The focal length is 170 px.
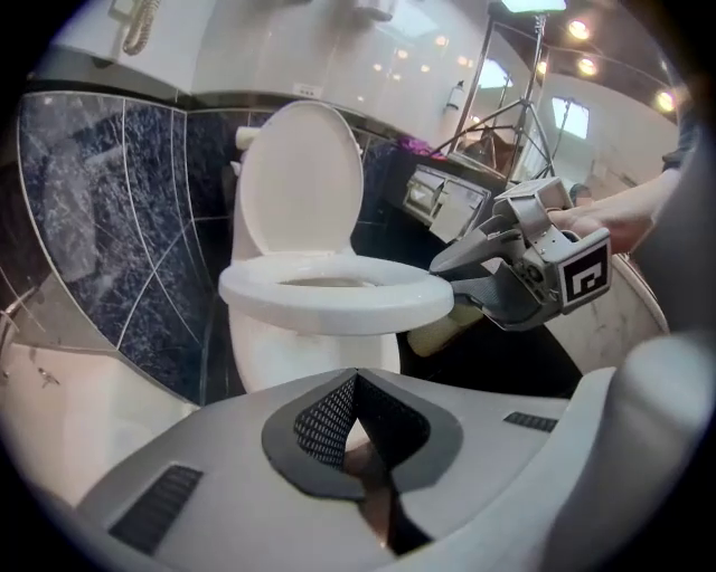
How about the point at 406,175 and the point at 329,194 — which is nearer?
the point at 329,194

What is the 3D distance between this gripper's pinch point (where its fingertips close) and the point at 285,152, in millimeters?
514

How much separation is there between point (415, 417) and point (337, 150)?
22.68 inches

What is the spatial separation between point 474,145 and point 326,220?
980 millimetres

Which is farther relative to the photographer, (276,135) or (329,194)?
(329,194)

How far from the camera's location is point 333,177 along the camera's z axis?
0.45 metres

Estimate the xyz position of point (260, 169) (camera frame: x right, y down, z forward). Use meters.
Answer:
(-0.245, -0.298, 0.356)

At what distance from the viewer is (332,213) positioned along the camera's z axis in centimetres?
50.5

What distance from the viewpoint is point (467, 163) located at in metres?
0.71

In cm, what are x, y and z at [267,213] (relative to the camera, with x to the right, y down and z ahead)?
(-24.0, -19.4, 42.1)

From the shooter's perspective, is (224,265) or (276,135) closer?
(276,135)

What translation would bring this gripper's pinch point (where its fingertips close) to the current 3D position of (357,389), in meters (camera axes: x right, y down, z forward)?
(-0.006, 0.015, -0.011)

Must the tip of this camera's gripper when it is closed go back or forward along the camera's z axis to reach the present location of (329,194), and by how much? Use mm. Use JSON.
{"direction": "forward", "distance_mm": 363}

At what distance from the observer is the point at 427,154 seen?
0.55m

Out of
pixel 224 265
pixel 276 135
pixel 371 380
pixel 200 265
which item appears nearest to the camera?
pixel 371 380

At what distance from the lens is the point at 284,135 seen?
341 millimetres

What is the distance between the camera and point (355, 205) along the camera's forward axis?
1.699ft

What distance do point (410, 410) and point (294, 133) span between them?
0.57 meters

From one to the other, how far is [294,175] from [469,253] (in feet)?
1.52

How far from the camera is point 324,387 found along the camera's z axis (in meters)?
0.08

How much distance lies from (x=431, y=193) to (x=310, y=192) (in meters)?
0.40

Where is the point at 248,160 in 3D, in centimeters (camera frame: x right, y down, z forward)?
(-26.5, -31.1, 32.8)

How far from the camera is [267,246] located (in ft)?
1.50

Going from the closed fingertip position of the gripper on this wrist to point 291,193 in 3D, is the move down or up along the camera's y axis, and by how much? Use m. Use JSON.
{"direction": "up", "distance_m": 0.306}

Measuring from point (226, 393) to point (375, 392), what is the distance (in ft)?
2.58

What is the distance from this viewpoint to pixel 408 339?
2.917 feet

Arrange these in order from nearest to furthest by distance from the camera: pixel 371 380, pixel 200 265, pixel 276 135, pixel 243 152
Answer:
pixel 371 380 < pixel 276 135 < pixel 243 152 < pixel 200 265
